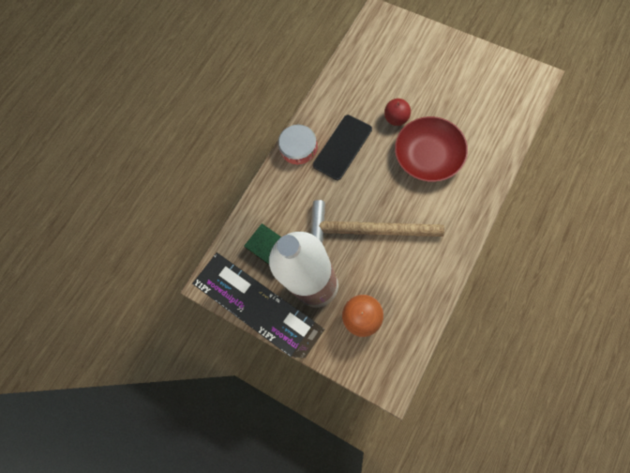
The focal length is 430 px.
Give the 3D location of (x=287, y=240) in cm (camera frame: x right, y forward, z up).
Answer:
(-3.7, 58.7, -0.6)

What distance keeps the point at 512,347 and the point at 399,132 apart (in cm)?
99.9

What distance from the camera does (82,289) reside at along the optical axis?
1774mm

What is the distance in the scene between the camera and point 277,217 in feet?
3.066

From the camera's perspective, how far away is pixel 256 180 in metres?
0.966

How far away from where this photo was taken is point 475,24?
1.902 metres

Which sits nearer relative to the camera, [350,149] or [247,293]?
[247,293]

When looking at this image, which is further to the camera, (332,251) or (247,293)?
(332,251)

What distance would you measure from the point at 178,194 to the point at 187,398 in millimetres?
1015

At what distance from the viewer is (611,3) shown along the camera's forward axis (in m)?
1.846

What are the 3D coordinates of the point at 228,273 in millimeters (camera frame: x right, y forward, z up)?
(-147, 747, -63)

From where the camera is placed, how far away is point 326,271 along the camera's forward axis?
0.677 m

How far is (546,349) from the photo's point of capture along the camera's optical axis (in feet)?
4.834

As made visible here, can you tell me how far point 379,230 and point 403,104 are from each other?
28.3 cm

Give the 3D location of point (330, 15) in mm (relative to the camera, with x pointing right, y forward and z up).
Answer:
(75, 2015, 1041)

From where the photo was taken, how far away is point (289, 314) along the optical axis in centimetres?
71.2

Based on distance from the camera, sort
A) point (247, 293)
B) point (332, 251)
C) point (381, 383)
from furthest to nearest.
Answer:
point (332, 251), point (381, 383), point (247, 293)

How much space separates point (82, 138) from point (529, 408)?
83.21 inches

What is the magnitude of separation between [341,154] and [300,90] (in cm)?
108.0

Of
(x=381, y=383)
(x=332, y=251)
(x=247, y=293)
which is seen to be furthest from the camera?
(x=332, y=251)

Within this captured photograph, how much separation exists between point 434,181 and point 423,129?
5.35 inches

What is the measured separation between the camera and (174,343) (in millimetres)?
1662
